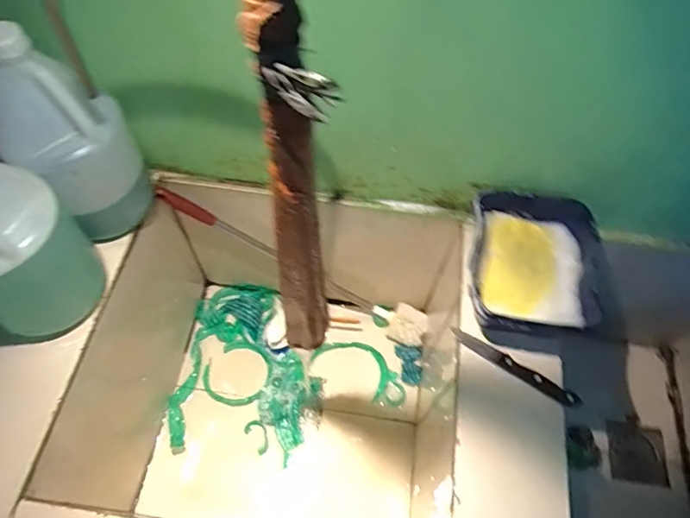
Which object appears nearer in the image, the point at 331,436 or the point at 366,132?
the point at 366,132

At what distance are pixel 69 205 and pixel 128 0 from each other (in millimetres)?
264

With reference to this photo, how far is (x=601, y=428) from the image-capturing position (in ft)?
3.192

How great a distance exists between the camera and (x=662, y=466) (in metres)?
0.962

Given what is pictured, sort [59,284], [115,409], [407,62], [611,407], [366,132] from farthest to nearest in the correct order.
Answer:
1. [611,407]
2. [115,409]
3. [59,284]
4. [366,132]
5. [407,62]

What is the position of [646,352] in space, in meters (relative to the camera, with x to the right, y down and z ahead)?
(0.652, 0.202, 1.064)

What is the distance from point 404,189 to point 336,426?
20.04 inches

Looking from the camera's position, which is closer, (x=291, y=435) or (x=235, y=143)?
(x=235, y=143)

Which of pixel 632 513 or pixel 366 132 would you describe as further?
pixel 632 513

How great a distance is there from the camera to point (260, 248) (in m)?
0.949

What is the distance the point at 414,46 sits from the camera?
53.4 centimetres

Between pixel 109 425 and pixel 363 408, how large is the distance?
0.470 m

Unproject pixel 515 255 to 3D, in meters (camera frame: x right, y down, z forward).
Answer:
(0.236, -0.005, 0.681)

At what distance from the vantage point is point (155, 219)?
0.788 metres

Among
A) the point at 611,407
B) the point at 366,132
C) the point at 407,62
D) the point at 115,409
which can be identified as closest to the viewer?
the point at 407,62

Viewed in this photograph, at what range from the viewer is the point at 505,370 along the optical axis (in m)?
0.649

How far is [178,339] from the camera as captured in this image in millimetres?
1057

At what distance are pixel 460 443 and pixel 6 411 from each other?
1.835 ft

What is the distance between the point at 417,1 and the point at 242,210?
48.5cm

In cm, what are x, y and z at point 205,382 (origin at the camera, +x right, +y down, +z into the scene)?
(-28.4, 25.2, 100.3)

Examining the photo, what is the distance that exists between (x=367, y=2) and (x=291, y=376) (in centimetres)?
74.2

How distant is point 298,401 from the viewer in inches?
38.78

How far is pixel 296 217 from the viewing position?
15.85 inches
